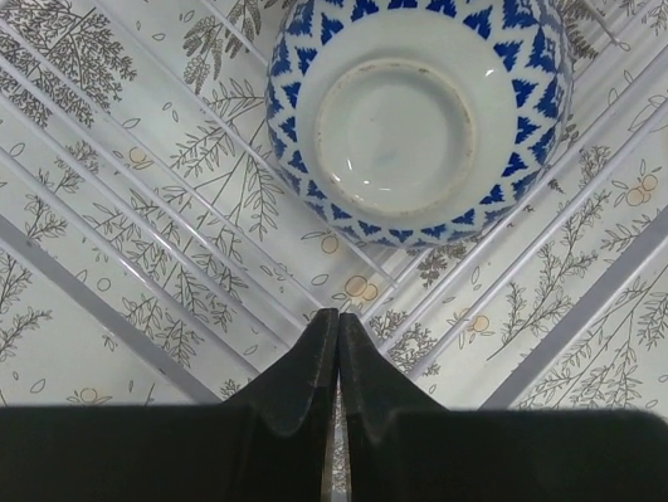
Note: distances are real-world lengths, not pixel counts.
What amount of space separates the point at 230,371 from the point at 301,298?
0.05m

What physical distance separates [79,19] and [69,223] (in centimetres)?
8.9

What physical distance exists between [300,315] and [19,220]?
13.5 centimetres

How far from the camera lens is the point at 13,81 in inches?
8.55

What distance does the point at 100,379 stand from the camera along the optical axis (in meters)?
0.24

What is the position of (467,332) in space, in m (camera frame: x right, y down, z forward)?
(0.068, 0.042, 0.249)

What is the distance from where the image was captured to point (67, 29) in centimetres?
21.7

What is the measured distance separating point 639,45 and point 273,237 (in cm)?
20.2

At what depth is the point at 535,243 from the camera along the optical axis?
9.70 inches

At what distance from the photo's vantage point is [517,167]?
0.16m

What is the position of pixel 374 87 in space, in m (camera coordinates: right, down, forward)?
(0.012, -0.049, 0.148)

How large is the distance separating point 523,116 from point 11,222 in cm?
21.9

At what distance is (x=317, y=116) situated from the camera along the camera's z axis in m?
0.15

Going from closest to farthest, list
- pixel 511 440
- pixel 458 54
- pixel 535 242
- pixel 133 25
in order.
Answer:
pixel 511 440
pixel 458 54
pixel 133 25
pixel 535 242

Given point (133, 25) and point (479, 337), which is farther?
point (479, 337)

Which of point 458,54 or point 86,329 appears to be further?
point 86,329

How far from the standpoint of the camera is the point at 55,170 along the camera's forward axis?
223 millimetres

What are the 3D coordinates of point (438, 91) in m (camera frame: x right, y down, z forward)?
(0.031, -0.047, 0.145)

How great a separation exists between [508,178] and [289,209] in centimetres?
10.7

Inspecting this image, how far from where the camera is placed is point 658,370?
0.857ft

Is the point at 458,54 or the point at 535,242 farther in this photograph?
the point at 535,242

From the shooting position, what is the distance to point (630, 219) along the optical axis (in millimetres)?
249

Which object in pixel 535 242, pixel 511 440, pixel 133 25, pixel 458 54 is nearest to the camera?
pixel 511 440
